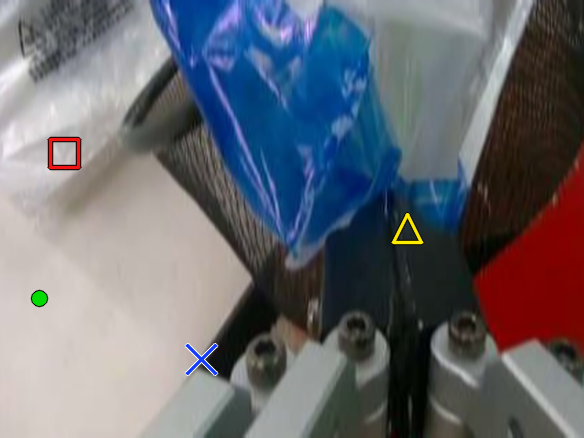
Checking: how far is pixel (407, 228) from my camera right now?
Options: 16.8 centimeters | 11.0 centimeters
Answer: 11.0 centimeters
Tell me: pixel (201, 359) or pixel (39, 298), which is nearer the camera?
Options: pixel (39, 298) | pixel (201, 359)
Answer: pixel (39, 298)
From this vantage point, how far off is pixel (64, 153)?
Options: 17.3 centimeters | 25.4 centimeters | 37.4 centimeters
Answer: 37.4 centimeters
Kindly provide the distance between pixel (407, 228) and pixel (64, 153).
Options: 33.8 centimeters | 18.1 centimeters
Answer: 33.8 centimeters
